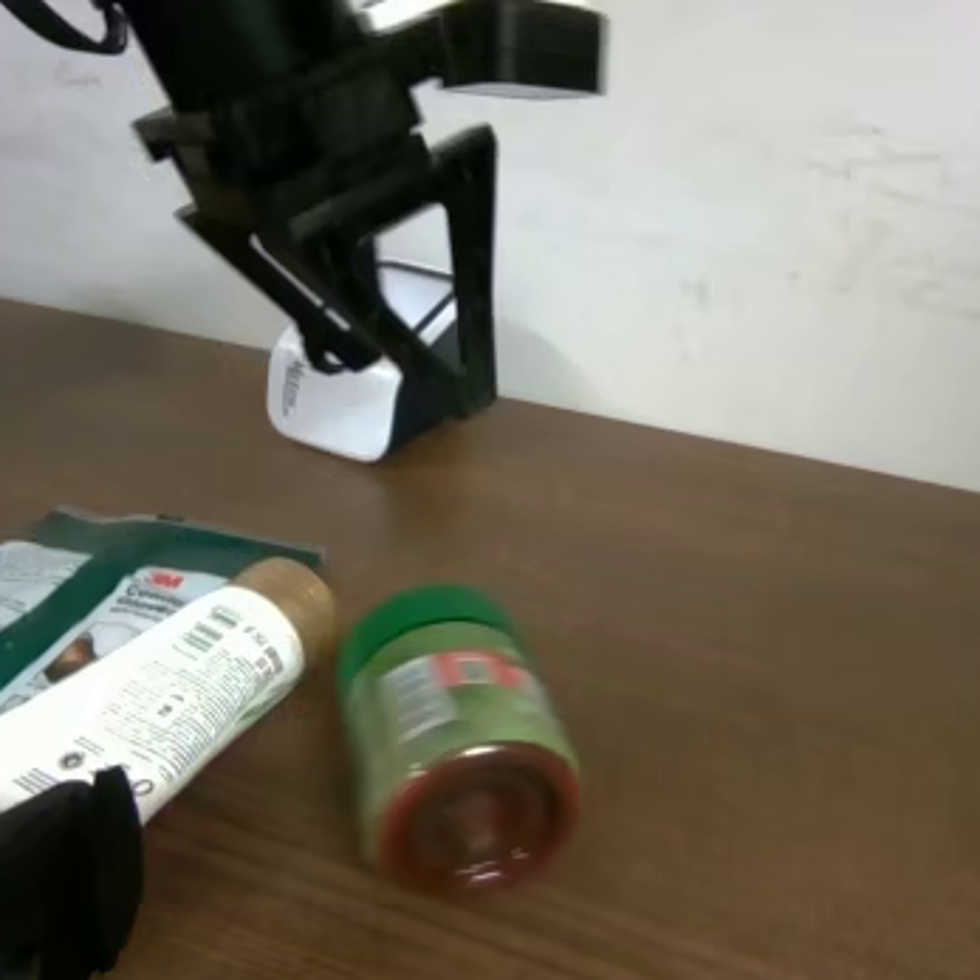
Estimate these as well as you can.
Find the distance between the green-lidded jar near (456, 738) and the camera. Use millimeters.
~258 millimeters
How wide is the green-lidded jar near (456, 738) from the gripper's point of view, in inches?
~2.4 inches
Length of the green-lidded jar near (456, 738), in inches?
~3.8 inches
